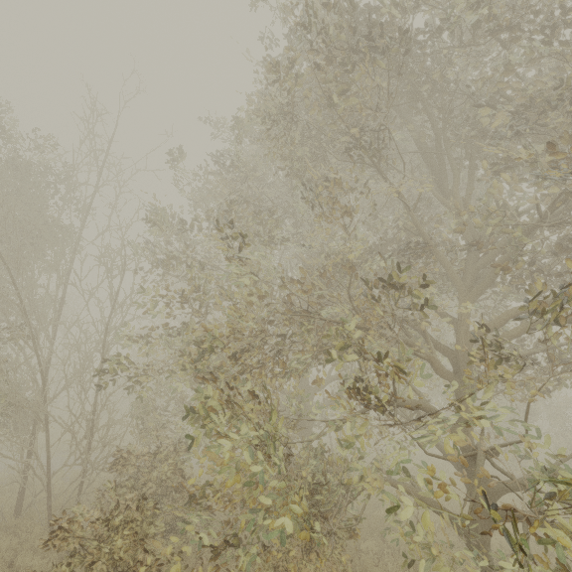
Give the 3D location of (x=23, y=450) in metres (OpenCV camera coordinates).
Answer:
(-6.94, 4.32, 8.67)

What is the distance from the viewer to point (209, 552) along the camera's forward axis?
8.66 meters

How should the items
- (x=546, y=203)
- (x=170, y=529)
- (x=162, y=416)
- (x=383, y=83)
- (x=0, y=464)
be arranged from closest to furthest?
(x=546, y=203), (x=383, y=83), (x=170, y=529), (x=162, y=416), (x=0, y=464)

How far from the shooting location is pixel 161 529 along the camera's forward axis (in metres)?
6.07

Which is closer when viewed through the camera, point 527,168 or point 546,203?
point 546,203

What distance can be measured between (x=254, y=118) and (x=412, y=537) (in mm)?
8689

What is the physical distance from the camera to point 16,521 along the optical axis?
861 cm

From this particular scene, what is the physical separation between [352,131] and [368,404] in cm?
495

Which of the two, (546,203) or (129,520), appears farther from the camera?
(129,520)

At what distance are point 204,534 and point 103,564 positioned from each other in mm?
1770

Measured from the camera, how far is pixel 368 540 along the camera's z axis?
28.8 ft

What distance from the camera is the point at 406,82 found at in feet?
24.9

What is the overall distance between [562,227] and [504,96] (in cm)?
305

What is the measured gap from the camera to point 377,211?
960 cm

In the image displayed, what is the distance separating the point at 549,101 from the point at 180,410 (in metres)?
12.8

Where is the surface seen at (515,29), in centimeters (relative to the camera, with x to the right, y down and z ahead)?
(385, -431, 512)

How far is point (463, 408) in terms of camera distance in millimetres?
3483

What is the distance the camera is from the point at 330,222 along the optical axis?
5803 millimetres

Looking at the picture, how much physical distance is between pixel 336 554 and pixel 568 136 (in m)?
8.10

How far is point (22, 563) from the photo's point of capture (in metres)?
7.33

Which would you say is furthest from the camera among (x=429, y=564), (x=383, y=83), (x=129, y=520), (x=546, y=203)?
(x=383, y=83)

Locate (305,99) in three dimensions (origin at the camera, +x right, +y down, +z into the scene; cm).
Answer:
(39, -378, 630)
